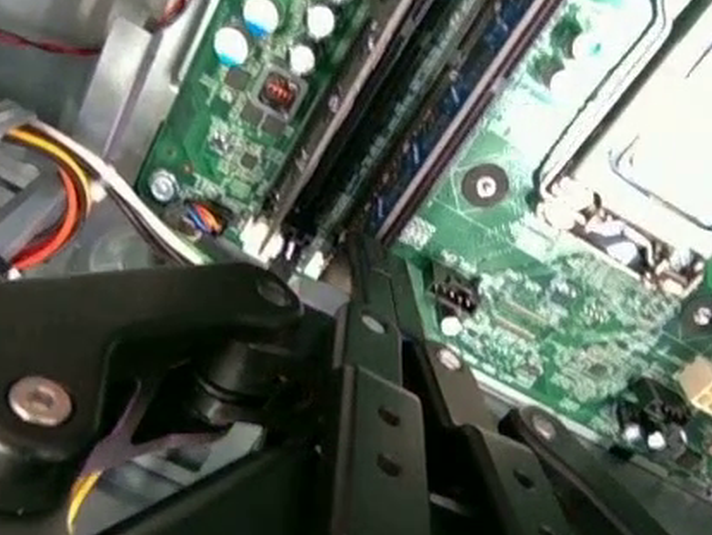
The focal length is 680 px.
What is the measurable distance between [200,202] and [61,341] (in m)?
0.11

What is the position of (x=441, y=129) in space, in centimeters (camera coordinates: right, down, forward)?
(2.0, -3.2, 16.6)

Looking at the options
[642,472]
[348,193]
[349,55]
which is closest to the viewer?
[349,55]

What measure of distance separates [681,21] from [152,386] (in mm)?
140

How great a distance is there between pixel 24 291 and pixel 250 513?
40mm

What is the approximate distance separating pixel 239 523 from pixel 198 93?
0.419 feet

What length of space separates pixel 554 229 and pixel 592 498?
96mm

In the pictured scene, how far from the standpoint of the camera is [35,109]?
18.9 centimetres

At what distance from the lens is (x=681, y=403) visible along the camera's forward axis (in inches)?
8.20

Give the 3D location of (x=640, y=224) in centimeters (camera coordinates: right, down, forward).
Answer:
(7.3, -1.1, 18.1)

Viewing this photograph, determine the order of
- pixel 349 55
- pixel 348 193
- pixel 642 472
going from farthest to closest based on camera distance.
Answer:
pixel 642 472, pixel 348 193, pixel 349 55

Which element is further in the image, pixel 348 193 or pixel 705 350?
pixel 705 350

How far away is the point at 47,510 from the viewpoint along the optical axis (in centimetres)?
6.9

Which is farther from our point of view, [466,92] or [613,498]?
[466,92]

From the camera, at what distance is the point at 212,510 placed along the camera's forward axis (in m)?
0.07

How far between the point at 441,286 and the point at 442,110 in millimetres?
49

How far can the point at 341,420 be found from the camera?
0.09 meters

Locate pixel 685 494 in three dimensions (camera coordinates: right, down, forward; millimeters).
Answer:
(115, 79, 238)

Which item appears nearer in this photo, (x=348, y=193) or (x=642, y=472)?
(x=348, y=193)

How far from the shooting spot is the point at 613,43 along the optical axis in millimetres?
165

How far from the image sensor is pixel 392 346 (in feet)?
0.39

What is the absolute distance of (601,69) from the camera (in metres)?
0.17

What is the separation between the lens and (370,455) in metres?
0.08
